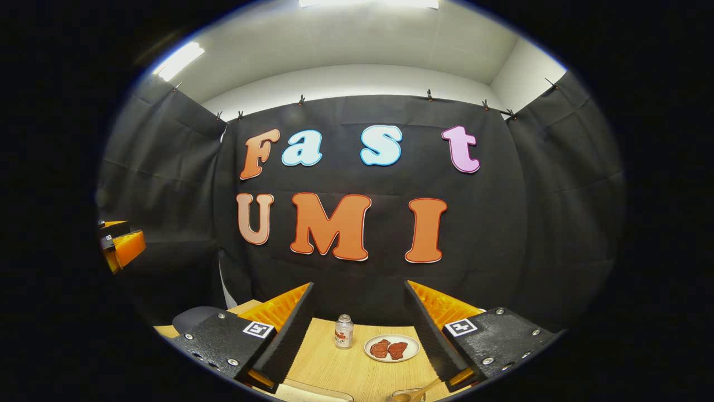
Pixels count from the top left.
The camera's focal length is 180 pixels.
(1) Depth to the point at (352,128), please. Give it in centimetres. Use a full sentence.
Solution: The distance from the camera to the point at (352,128) is 79.9 cm.
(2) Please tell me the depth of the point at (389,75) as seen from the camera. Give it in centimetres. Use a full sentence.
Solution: The point at (389,75) is at a depth of 87.1 cm.
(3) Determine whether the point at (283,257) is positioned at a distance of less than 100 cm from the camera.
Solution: yes
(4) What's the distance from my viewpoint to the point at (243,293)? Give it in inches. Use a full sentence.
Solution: In camera coordinates, the point at (243,293) has a depth of 32.3 in.
